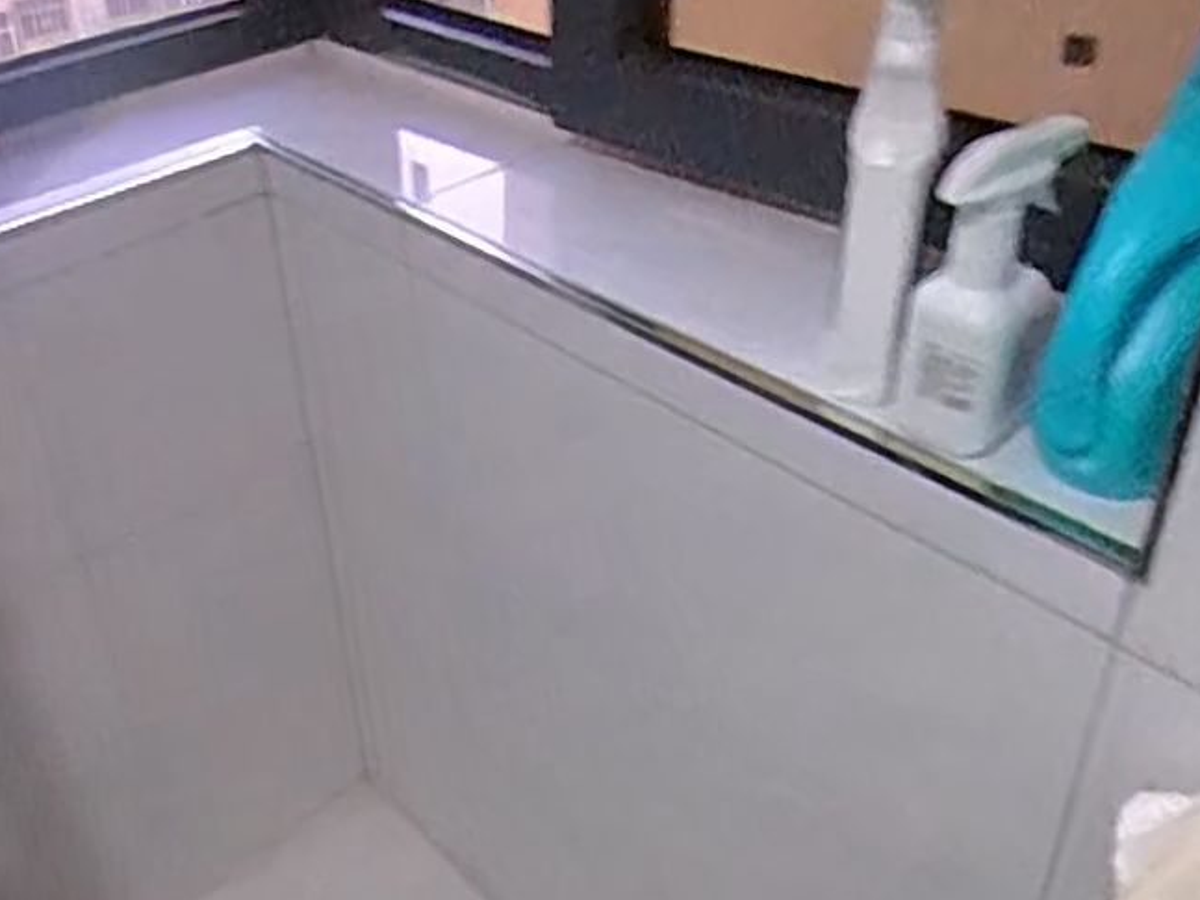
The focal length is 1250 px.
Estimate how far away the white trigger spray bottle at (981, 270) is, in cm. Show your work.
Edges: (1037, 120), (958, 459)
True size ≈ 19.0 cm
Size in pixels = √((1037 − 958)² + (459 − 120)²) = 348 px
Depth = focal length × true size ÷ size in pixels = 1250 × 19.0 ÷ 348 = 68.2 cm
